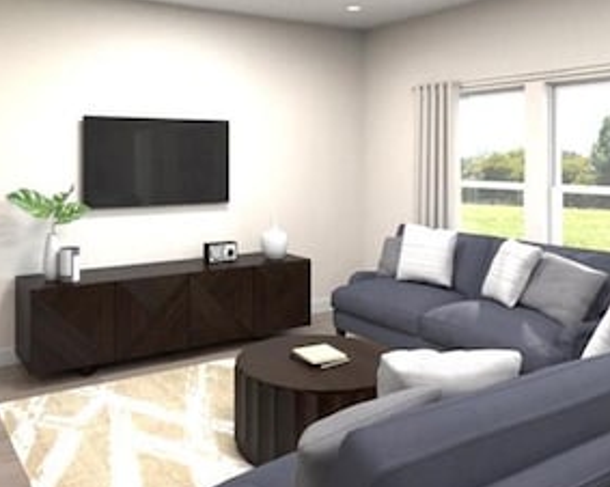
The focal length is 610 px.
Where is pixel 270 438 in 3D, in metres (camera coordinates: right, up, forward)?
(-0.17, -0.84, 2.88)

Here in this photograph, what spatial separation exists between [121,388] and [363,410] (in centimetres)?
254

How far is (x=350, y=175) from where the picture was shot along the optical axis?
5.83 m

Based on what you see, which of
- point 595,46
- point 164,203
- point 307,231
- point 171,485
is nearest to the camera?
point 171,485

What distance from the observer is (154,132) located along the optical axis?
4580 millimetres

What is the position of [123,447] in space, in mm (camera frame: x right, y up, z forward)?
(-902, -971, 3134)

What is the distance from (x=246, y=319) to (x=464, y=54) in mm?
2702

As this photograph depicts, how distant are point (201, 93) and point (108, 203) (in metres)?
1.17

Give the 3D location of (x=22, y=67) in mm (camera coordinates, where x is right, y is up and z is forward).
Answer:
(-1973, 1233, 4010)

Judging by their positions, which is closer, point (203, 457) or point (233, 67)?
point (203, 457)

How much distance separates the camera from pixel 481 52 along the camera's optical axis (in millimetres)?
4695

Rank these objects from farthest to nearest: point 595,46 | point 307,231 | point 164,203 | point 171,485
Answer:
point 307,231
point 164,203
point 595,46
point 171,485

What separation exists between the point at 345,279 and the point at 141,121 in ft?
8.09

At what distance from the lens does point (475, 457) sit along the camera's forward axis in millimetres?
1470

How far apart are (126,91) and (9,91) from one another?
83 centimetres

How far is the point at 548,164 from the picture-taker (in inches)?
176

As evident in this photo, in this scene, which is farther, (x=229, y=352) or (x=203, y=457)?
(x=229, y=352)

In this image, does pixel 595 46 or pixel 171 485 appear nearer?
pixel 171 485

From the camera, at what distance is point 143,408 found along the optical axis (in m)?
3.59

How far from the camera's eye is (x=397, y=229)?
17.9ft

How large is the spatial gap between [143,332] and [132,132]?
1473 millimetres

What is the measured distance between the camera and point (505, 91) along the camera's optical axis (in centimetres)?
475

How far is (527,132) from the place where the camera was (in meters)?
4.50
